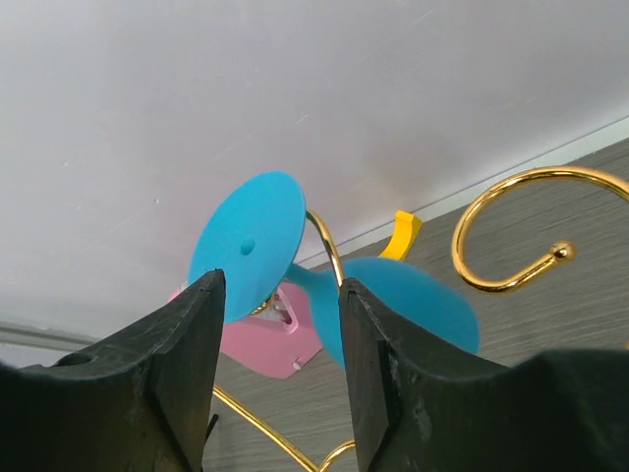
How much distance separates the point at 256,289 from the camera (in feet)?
0.559

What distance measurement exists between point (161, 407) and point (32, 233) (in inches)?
20.44

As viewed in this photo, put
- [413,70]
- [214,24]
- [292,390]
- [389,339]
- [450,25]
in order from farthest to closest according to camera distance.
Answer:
1. [292,390]
2. [413,70]
3. [450,25]
4. [214,24]
5. [389,339]

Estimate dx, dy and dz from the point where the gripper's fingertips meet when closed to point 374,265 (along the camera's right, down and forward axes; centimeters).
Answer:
(5.0, 0.1, 12.0)

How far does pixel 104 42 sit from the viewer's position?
0.299 m

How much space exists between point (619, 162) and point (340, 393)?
0.383m

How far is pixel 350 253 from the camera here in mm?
581

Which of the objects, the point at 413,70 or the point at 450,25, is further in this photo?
the point at 413,70

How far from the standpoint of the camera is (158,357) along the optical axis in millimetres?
76

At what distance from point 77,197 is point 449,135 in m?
0.398

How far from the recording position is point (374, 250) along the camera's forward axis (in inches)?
21.94

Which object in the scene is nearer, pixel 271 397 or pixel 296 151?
pixel 296 151

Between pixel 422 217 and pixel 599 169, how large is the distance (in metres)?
0.184

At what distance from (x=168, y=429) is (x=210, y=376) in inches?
1.79

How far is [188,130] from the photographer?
38.5 centimetres

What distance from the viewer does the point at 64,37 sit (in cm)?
29.1

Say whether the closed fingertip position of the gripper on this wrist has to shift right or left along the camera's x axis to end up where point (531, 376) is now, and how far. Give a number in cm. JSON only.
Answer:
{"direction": "right", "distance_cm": 3.3}

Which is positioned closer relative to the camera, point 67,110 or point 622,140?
point 67,110

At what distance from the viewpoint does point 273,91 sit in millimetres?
360

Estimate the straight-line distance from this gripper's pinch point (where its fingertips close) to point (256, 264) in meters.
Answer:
0.031

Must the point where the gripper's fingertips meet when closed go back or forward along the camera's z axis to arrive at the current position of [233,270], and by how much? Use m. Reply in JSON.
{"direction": "forward", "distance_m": 0.036}

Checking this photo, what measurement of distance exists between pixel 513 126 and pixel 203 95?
0.999 ft

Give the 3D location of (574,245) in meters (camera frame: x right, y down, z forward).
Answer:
(0.250, 0.009, 0.422)

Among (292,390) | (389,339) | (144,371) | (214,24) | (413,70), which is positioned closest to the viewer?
(144,371)

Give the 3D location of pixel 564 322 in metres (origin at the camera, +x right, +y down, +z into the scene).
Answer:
(0.233, 0.080, 0.408)

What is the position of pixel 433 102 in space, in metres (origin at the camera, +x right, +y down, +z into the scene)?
(0.109, -0.122, 0.396)

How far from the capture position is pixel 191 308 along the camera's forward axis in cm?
10.7
